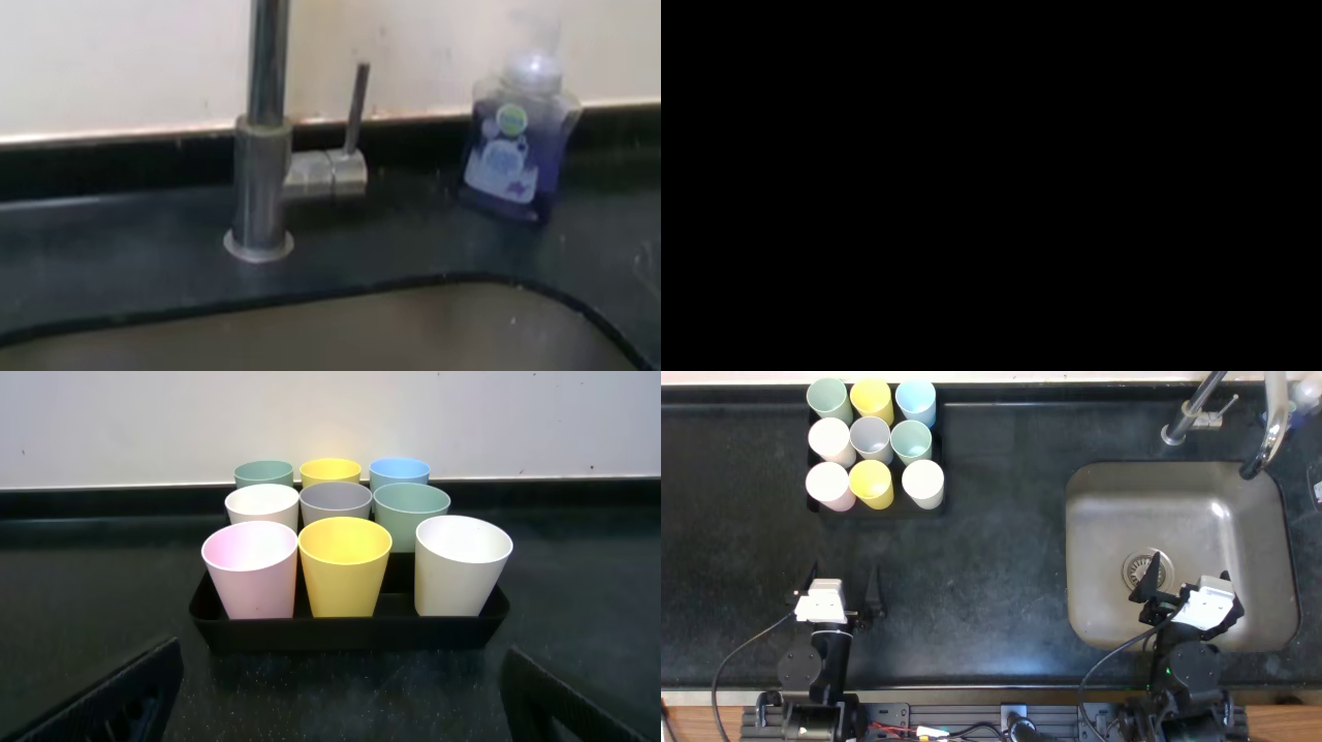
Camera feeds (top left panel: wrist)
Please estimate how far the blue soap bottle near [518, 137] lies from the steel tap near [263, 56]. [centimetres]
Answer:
24 cm.
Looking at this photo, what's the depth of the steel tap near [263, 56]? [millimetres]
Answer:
412 mm.
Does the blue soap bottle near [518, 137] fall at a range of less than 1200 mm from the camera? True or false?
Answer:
True.
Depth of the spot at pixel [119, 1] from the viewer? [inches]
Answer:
18 in.
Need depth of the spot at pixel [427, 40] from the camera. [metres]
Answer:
0.57 m.
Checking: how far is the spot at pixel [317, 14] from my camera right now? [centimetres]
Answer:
53 cm.
